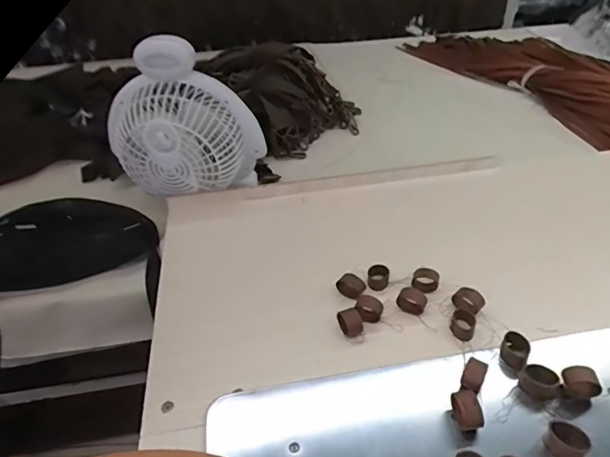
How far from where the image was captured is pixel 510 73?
1.295 m

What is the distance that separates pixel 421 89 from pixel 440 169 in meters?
0.553

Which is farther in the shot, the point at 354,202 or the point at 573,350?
the point at 354,202

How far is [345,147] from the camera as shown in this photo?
101.2 centimetres

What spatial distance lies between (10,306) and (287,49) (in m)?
0.763

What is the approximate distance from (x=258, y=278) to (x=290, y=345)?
0.114m

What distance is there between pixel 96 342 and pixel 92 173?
38.5 cm

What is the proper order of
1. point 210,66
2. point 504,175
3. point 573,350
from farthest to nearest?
point 210,66, point 504,175, point 573,350

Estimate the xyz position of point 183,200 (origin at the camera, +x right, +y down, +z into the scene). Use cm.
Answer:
(-19.3, -4.5, 71.9)

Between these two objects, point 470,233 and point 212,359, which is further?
point 470,233

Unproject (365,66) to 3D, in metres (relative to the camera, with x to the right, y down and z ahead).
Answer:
(0.190, -0.511, 1.437)

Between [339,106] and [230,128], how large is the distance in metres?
0.432

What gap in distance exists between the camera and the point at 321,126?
1.020 m

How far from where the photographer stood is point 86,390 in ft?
2.581

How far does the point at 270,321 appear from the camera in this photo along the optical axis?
0.522 m

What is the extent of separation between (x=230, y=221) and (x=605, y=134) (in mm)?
903

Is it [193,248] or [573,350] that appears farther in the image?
[193,248]

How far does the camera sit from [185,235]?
645 mm

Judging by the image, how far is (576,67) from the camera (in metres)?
1.212

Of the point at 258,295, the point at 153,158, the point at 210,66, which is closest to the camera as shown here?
the point at 258,295

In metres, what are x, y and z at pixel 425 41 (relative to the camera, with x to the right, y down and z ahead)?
(0.437, -0.677, 1.646)

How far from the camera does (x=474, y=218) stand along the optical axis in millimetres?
655

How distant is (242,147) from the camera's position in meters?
0.736
